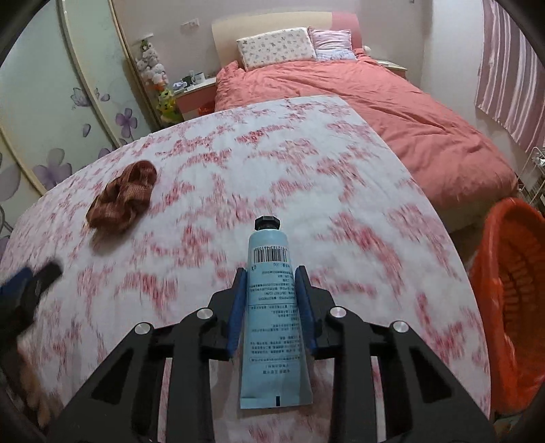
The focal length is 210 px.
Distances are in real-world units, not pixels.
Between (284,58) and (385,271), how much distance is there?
6.338 feet

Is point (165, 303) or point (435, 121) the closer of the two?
point (165, 303)

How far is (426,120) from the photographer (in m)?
0.707

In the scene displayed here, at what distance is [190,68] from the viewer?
1546 millimetres

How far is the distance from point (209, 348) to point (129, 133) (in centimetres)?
196.9

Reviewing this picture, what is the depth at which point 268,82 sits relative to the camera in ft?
3.763

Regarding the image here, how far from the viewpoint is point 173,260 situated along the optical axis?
0.148m

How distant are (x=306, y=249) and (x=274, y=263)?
0.039 metres

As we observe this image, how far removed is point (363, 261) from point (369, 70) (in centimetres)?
176.8

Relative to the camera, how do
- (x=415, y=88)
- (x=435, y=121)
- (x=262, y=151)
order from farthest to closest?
(x=415, y=88) → (x=435, y=121) → (x=262, y=151)

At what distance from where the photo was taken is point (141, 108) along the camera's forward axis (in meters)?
1.588

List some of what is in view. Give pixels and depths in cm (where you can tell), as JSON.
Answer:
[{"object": "flowery sheet", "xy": [307, 191], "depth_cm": 17.2}, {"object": "blue tube", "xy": [273, 307], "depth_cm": 9.2}, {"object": "pink blanket", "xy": [375, 102], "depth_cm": 84.0}, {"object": "orange basket", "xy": [511, 307]}]

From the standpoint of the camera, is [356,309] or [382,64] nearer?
[356,309]

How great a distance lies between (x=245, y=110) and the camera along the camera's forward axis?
294 millimetres

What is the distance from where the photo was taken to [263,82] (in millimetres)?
1164

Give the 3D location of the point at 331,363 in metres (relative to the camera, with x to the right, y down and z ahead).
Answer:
(0.032, 0.079, 0.094)

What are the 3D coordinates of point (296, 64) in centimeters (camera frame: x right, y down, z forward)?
(20.0, -130.6, 139.0)

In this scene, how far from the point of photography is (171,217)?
0.576 ft
